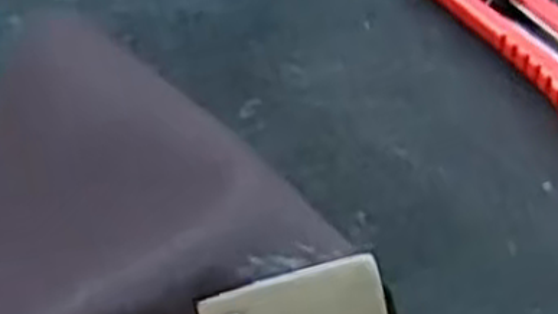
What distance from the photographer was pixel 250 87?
41.5 cm

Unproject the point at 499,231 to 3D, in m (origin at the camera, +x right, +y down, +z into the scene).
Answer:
(0.077, 0.026, 0.380)

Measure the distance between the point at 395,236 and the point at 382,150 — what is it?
1.45 inches

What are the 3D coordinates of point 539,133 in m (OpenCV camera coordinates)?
(0.097, -0.009, 0.404)

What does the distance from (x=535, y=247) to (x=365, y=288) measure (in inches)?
5.97

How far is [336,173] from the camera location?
39.4 centimetres

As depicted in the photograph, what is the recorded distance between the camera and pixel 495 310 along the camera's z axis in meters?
0.362

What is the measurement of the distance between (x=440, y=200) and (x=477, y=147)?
0.093ft

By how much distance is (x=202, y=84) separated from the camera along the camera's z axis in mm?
416

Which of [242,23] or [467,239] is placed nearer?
[467,239]

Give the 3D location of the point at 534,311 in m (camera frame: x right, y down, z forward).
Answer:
(0.085, 0.051, 0.361)

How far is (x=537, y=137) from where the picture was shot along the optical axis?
0.403m

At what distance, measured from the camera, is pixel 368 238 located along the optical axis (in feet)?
1.236

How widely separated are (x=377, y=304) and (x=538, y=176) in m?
0.169

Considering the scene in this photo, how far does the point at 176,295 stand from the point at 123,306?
1.1 centimetres

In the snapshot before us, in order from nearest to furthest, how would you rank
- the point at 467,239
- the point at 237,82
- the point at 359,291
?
1. the point at 359,291
2. the point at 467,239
3. the point at 237,82

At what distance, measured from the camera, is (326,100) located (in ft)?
1.350

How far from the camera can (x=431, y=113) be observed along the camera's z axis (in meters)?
0.408

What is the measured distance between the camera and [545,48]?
1.342 ft

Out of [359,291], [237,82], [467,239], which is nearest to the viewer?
[359,291]

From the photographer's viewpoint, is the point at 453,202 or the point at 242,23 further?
the point at 242,23

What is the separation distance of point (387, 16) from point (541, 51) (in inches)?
2.53

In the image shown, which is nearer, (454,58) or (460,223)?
(460,223)
